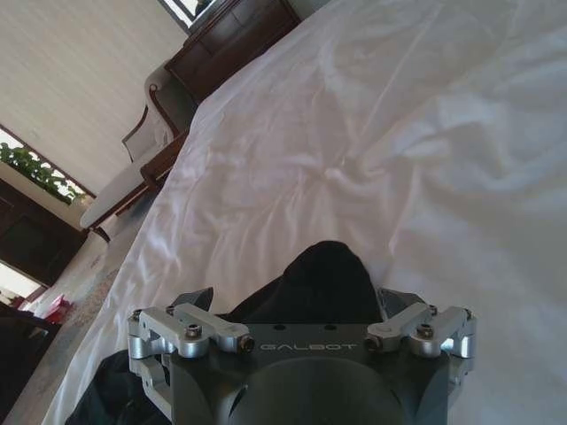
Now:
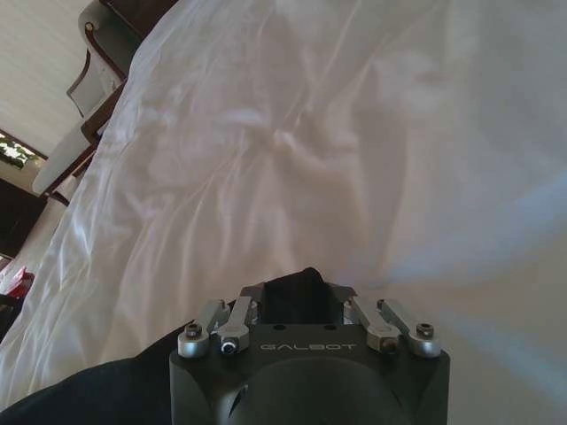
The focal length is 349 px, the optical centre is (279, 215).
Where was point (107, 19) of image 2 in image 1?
[168, 82]
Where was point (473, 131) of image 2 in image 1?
[451, 166]
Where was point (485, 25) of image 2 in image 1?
[462, 108]
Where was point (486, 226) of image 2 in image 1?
[454, 213]
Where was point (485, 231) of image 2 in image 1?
[453, 216]
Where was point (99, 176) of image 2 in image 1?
[171, 203]
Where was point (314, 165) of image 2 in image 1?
[354, 188]
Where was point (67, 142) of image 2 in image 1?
[116, 183]
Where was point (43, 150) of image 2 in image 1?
[93, 189]
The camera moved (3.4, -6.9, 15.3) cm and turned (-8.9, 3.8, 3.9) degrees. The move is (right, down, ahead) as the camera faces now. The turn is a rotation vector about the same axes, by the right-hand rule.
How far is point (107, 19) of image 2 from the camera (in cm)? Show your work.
Match in image 1: (168, 82)
Lens distortion: small
With the camera's turn undone = (168, 82) rotated by (8.9, -3.8, -3.9) degrees = (121, 21)
Disparity in x = 121 − 107 = 14 px
Pixels from centre = 121 − 279 = -158 px
Depth = (focal length × move right − pixels from centre × move ahead) ÷ disparity = (349 × 3.4 − (-158) × 15.3) ÷ 14 = (1186.6 − (-2417.4)) ÷ 14 = 3604 ÷ 14 = 257.4 cm
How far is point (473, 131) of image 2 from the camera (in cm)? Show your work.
Match in image 1: (451, 166)
Lens distortion: small
With the camera's turn undone = (451, 166) rotated by (8.9, -3.8, -3.9) degrees = (423, 100)
Disparity in x = 423 − 473 = -50 px
Pixels from centre = 423 − 279 = 144 px
Depth = (focal length × move right − pixels from centre × move ahead) ÷ disparity = (349 × 3.4 − 144 × 15.3) ÷ (-50) = (1186.6 − 2203.2) ÷ (-50) = -1016.6 ÷ (-50) = 20.3 cm
